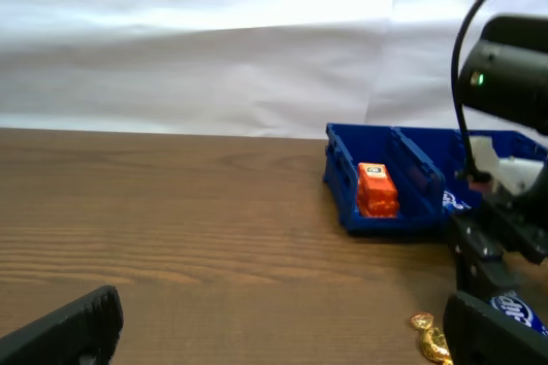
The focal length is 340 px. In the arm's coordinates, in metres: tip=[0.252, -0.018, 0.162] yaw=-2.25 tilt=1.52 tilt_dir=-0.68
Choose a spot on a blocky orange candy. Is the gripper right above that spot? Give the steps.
Blocky orange candy: at (378, 193)
Going straight down, the gripper lands: below the picture
Gap right in the picture ~ 0.116 m
Gap up in the picture ~ 0.289 m
Picture right, in the arm's axes = (cos(yaw), sin(yaw)) = (cos(-2.25), sin(-2.25)) = (-0.628, -0.778)
Picture up, in the arm's axes = (-sin(yaw), cos(yaw)) = (0.778, -0.628)
Move = gap right * picture right + gap up * picture up = 0.116 * (-0.628, -0.778) + 0.289 * (0.778, -0.628) = (0.152, -0.272) m
Target = tip + move = (0.252, -0.018) + (0.152, -0.272) = (0.404, -0.290) m
Length of the move = sqrt(0.152**2 + (-0.272)**2) = 0.312 m
Lined up (within 0.02 m)? 0.312 >= 0.02, so no
